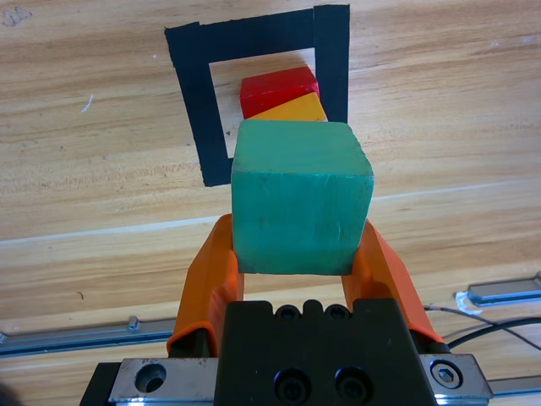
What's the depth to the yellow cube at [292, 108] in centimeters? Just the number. 16.2
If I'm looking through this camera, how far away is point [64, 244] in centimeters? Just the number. 26.6
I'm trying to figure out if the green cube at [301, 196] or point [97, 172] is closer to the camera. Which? green cube at [301, 196]
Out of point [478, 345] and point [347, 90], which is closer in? point [347, 90]
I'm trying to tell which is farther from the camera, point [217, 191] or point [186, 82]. point [217, 191]
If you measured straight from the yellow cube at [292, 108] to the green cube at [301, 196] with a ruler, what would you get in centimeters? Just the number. 7.6
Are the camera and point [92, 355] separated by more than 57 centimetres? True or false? false
